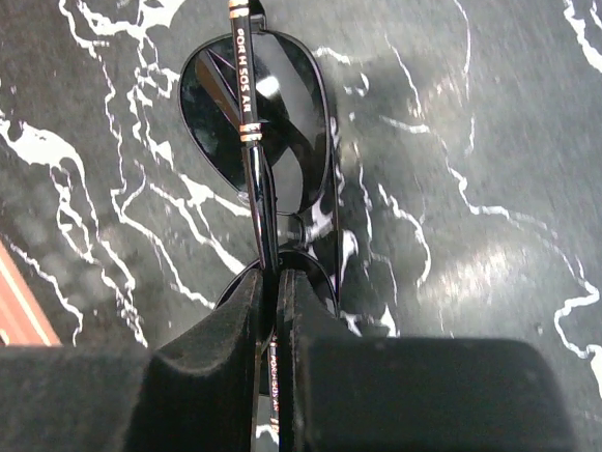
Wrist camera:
Q1. Is the sunglasses at 261,133 nearer the camera than the spot at 12,222, or is it the reverse? Answer in JSON.
A1. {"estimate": "sunglasses at 261,133"}

Q2. Does the spot at 149,266 lie farther from the camera than the spot at 246,9? Answer in JSON.
A2. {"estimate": true}

Q3. Camera-to-spot at 60,69 range? In inches, please. Answer in JSON.
A3. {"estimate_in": 6.2}

Q4. How far off is the spot at 18,264 from whoever took this picture? In inches, please. Answer in JSON.
A4. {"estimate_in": 7.1}

Q5. How far back from the lens is the spot at 526,259? In inches, please. Answer in JSON.
A5. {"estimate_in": 5.7}

